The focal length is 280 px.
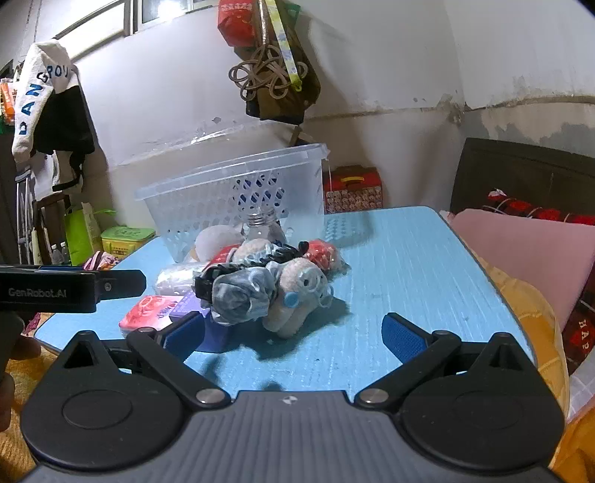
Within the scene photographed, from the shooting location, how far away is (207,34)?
91.9cm

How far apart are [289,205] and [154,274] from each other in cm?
22.2

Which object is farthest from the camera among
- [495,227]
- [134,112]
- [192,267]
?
[134,112]

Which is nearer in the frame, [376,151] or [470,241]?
[470,241]

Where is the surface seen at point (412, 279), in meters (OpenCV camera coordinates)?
(0.107, 0.035, 0.242)

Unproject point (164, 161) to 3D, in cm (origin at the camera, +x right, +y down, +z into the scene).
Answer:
(-58.5, -35.6, 109.3)

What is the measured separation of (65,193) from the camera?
1004mm

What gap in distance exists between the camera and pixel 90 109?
970 millimetres

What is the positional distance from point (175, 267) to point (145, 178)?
1072 millimetres

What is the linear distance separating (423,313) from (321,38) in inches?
47.03

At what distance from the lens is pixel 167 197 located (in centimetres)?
32.6

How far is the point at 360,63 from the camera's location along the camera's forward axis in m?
0.996

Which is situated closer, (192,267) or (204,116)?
(192,267)

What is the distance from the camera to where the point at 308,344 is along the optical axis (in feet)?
0.627

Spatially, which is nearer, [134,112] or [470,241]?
[470,241]

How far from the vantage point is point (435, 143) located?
111.0 centimetres

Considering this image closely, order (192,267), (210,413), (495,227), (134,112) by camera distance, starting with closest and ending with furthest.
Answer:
1. (210,413)
2. (192,267)
3. (495,227)
4. (134,112)

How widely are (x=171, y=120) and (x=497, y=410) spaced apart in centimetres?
128.9

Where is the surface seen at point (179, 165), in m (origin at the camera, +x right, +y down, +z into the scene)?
(-0.512, -0.336, 1.104)

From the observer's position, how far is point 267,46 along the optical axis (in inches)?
30.70

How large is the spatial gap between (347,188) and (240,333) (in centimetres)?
99.4

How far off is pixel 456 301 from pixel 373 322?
7.3 centimetres

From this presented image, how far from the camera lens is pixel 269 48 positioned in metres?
0.782
